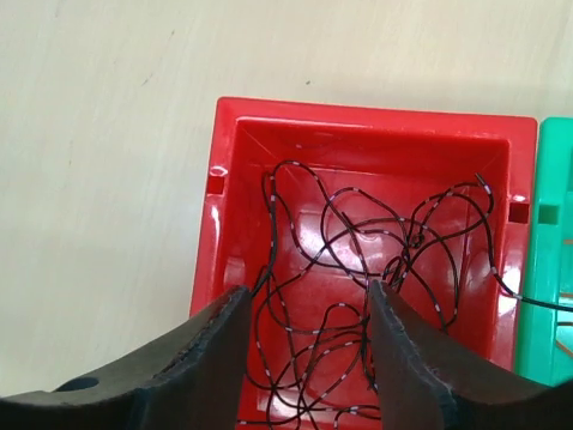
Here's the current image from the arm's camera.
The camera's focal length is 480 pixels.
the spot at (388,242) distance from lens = 0.239 meters
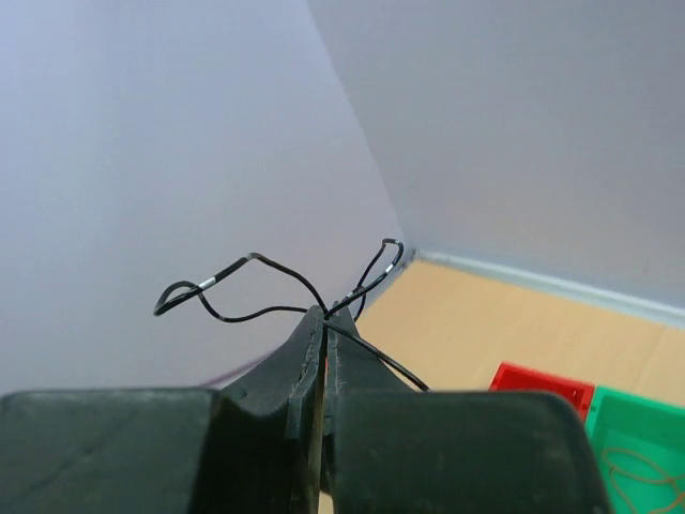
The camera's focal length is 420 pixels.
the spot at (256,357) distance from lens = 0.834 meters
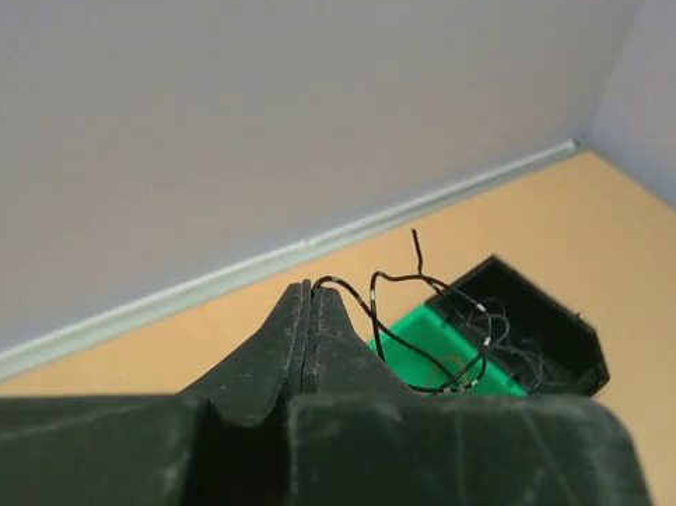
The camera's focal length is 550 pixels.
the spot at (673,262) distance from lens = 0.763 meters
